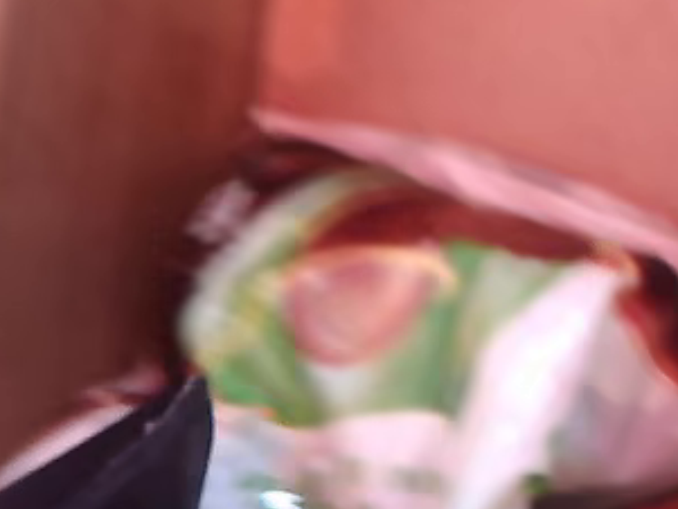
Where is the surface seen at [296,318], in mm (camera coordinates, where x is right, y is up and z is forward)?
(-5, -8, 133)

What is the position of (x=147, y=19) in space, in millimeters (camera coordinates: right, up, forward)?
(-31, 38, 168)

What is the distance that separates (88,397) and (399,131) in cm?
6.6

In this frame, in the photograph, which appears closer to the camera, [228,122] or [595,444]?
[595,444]

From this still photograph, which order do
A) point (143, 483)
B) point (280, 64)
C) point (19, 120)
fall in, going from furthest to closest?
point (280, 64) > point (19, 120) > point (143, 483)

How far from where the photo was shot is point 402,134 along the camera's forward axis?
6.89 inches

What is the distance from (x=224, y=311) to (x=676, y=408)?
0.060m

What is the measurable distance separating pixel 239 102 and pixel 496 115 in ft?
0.168

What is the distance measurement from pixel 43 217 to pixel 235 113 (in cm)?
4.7

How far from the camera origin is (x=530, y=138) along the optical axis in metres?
0.164

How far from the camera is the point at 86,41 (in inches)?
6.22

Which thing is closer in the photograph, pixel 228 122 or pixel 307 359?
pixel 307 359

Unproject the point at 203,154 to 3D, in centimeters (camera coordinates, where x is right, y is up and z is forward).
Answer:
(-2.4, 1.8, 18.6)

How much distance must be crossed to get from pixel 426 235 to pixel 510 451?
3.1 cm

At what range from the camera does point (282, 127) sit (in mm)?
184

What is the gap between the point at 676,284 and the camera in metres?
0.129

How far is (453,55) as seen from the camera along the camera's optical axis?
0.171 metres

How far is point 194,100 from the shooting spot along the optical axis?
0.182 m

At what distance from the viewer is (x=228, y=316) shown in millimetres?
137

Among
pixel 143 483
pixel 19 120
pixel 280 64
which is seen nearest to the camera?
pixel 143 483

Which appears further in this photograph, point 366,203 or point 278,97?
point 278,97

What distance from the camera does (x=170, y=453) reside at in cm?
12.1
